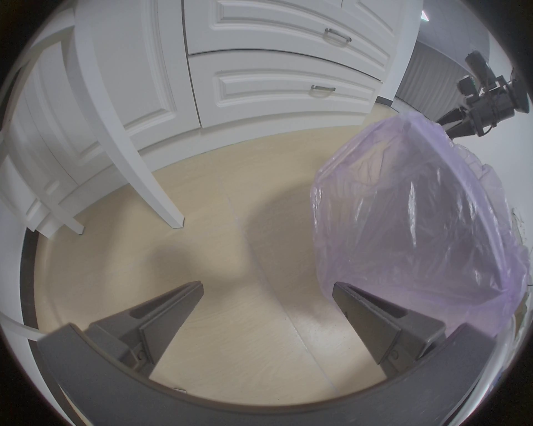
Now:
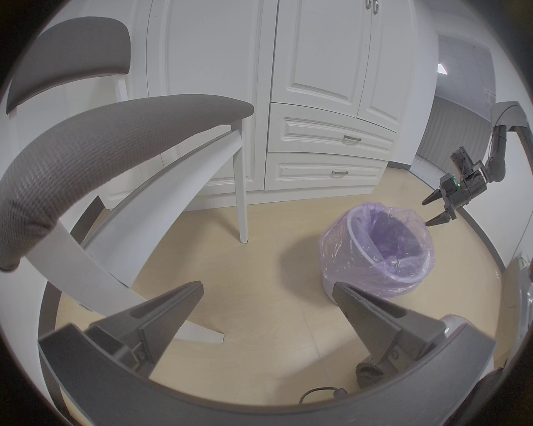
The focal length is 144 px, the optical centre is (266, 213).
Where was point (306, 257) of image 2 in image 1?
[292, 231]
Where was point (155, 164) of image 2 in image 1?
out of view
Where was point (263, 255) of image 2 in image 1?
[213, 245]
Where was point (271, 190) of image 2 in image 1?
[215, 126]
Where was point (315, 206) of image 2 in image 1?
[291, 142]
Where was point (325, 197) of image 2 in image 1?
[304, 128]
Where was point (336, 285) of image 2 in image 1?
on the gripper
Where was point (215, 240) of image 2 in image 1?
[136, 234]
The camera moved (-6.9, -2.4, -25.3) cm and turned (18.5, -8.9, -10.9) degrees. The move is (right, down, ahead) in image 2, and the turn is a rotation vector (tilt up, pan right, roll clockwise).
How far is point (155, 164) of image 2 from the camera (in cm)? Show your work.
Same point in image 1: out of view, so can't triangulate
Estimated depth ≈ 44.5 cm
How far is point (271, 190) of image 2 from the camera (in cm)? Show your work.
Same point in image 1: (215, 126)
Lens distortion: too large to triangulate
Estimated depth ≈ 67.6 cm
